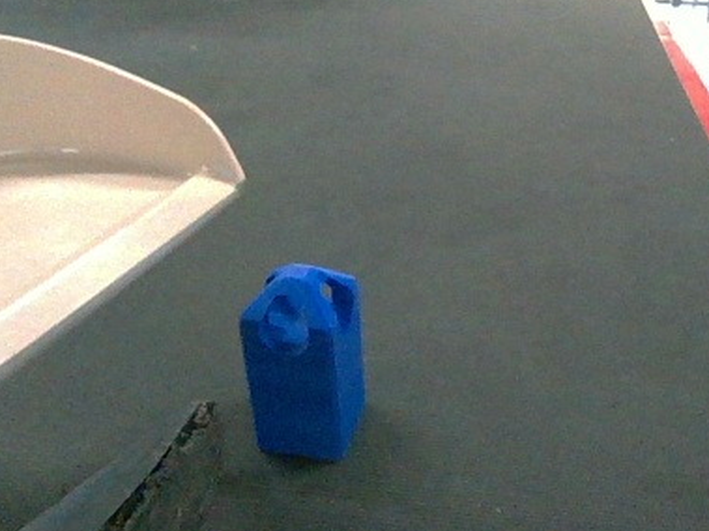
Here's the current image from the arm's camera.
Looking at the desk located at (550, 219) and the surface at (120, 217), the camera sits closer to the surface at (120, 217).
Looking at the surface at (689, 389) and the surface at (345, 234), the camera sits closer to the surface at (689, 389).
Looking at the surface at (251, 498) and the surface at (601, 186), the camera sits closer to the surface at (251, 498).
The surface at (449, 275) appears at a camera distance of 523 mm.
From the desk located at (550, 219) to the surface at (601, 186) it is 90 mm.
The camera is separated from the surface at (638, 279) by 511 mm.
